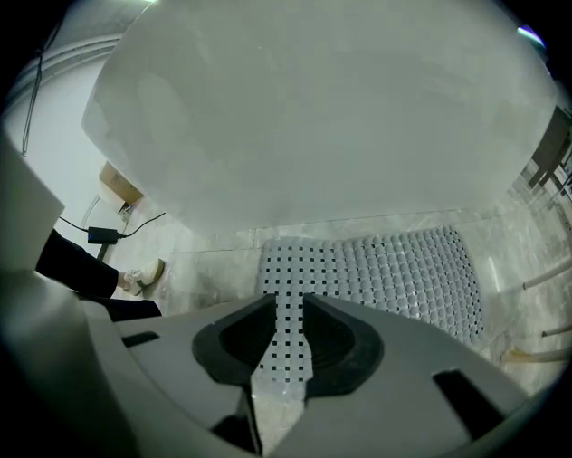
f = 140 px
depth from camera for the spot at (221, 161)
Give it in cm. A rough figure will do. 25 cm
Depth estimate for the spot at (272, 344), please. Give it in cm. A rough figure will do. 27 cm
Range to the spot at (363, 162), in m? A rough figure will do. 0.23 m
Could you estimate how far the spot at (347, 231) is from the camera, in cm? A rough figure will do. 37 cm
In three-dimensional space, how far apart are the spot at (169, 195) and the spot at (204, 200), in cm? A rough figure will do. 12 cm
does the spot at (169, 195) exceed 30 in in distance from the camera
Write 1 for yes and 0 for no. 0
